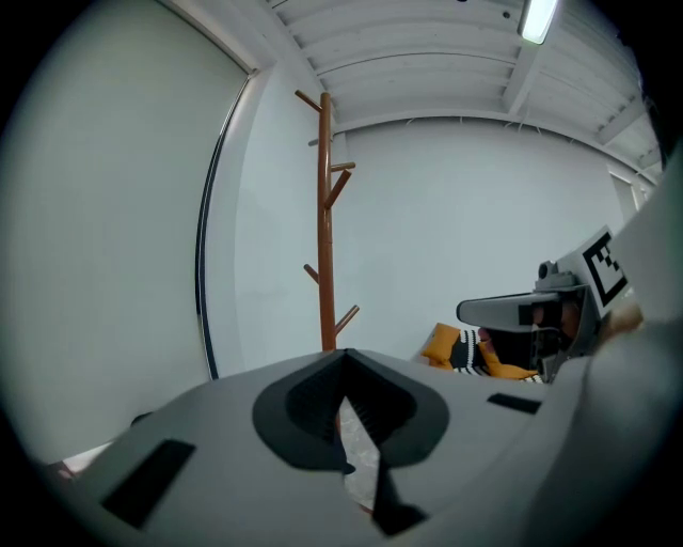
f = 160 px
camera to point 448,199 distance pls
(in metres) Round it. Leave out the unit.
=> 1.05
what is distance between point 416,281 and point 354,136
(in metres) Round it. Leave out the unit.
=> 1.41
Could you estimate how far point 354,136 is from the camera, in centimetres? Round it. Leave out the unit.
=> 122
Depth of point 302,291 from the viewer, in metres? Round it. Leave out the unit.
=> 0.82
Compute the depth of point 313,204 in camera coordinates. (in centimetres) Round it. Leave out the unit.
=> 94
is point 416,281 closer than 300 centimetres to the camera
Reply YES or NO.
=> YES
